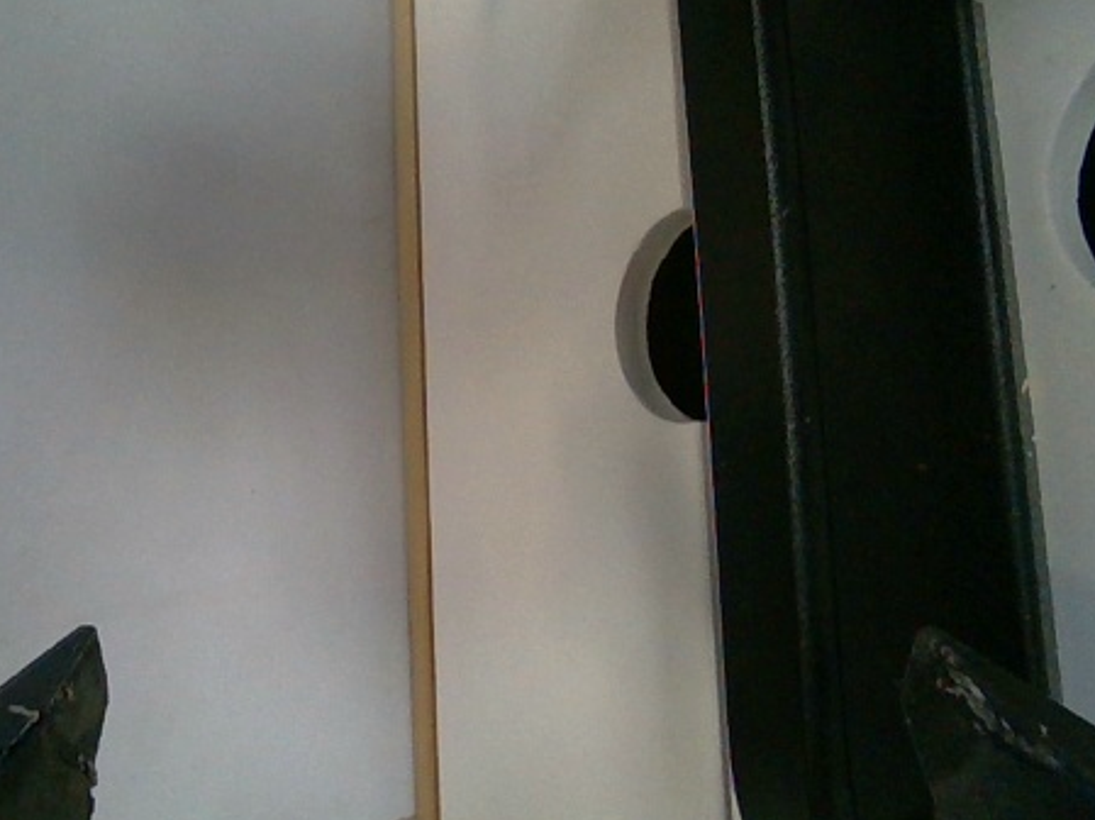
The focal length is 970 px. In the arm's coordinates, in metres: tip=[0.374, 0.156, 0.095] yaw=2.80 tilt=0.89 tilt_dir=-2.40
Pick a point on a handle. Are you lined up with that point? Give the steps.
Handle: pixel (859, 328)
Where the gripper would land if lowered straight down: (104, 655)
Gap right in the image: about 0.047 m
Gap up in the image: about 0.041 m
Image right, in the arm's axes = (cos(yaw), sin(yaw)) = (cos(2.80), sin(2.80)) = (-0.942, 0.335)
Image up, in the arm's axes = (-sin(yaw), cos(yaw)) = (-0.335, -0.942)
Move = gap right * image right + gap up * image up = 0.047 * (-0.942, 0.335) + 0.041 * (-0.335, -0.942) = (-0.058, -0.023) m
Goal = tip + move = (0.374, 0.156) + (-0.058, -0.023) = (0.316, 0.133) m
Distance to move = sqrt((-0.058)^2 + (-0.023)^2) = 0.062 m
Lined up (within 0.02 m)? 0.062 >= 0.02, so no
